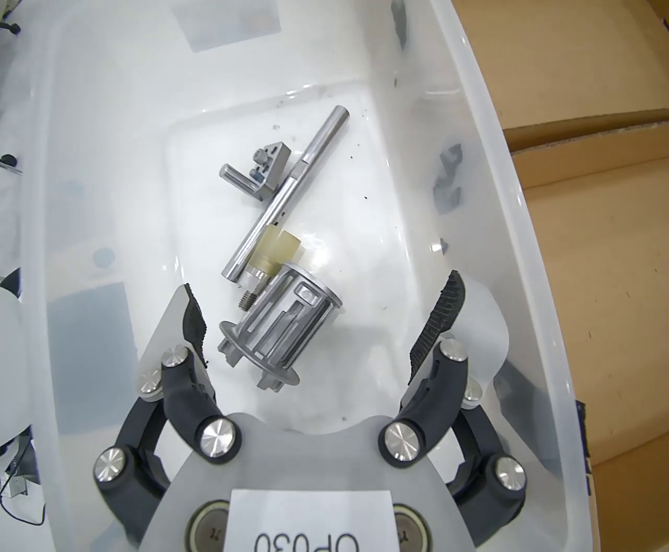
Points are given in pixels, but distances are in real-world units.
The point at (269,338) lies at a distance from the point at (465,337) of about 9.5 centimeters.
Seen from the camera, the point at (269,338) lies at a depth of 13.7 centimeters.
The actual distance between the point at (274,439) and the point at (272,255) is close to 12.1 centimeters.
The depth of the point at (328,208) is 18.8 centimeters.
The depth at the point at (272,255) is 16.8 centimeters.
Seen from the camera, of the point at (273,232) and the point at (274,439) the further one is the point at (273,232).
Of the point at (560,160) and the point at (465,337), the one sitting further away is the point at (560,160).
